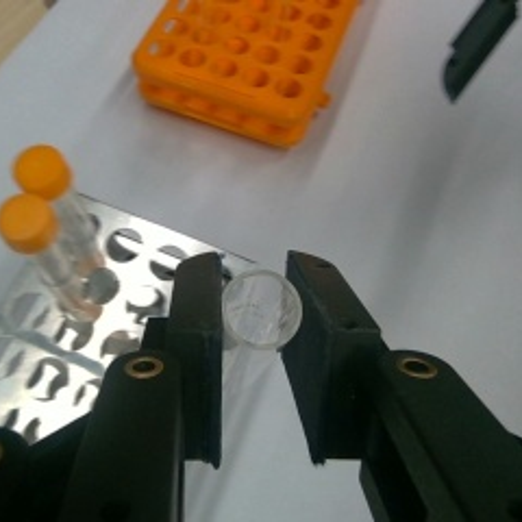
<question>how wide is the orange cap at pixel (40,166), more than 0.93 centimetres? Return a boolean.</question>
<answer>True</answer>
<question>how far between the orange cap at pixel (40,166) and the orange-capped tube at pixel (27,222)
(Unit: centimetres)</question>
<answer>Approx. 2.4 centimetres</answer>
